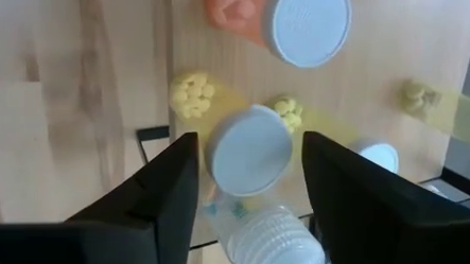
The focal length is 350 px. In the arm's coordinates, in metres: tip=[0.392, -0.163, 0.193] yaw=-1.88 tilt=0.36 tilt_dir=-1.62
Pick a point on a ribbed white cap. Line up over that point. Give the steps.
Ribbed white cap: pixel (250, 152)
Spot straight below the gripper: (259, 152)
Error right in the picture ≈ -0.005 m
Error up in the picture ≈ 0.004 m
Picture right, in the arm's axes = (cos(yaw), sin(yaw)) = (cos(-1.88), sin(-1.88)) = (-0.304, -0.953)
Picture up, in the arm's axes = (-sin(yaw), cos(yaw)) = (0.953, -0.304)
Move = error right * picture right + error up * picture up = -0.005 * (-0.304, -0.953) + 0.004 * (0.953, -0.304) = (0.005, 0.004) m
Target = tip + move = (0.392, -0.163) + (0.005, 0.004) = (0.397, -0.159) m
Length of the move = sqrt(0.005^2 + 0.004^2) = 0.006 m
Lined up before the move (within 0.02 m)? 0.006 < 0.02, so yes
